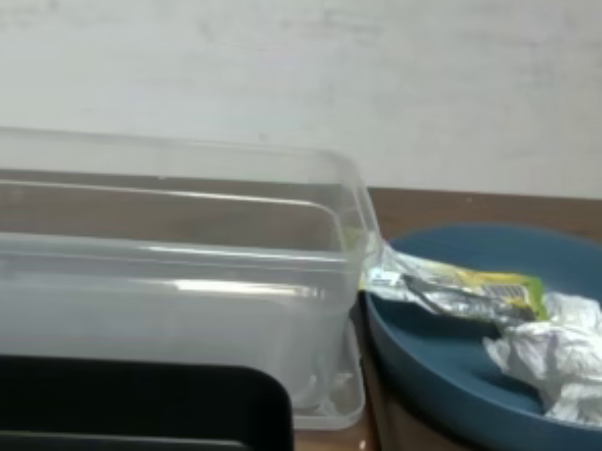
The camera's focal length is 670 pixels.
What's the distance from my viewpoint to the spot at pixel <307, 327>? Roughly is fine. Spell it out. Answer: Thirty-one centimetres.
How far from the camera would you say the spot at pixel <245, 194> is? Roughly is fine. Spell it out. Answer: Forty-one centimetres.
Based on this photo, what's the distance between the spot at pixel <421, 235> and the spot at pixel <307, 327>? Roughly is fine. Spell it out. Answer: Fifteen centimetres.
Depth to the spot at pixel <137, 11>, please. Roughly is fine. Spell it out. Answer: Fifty-five centimetres.
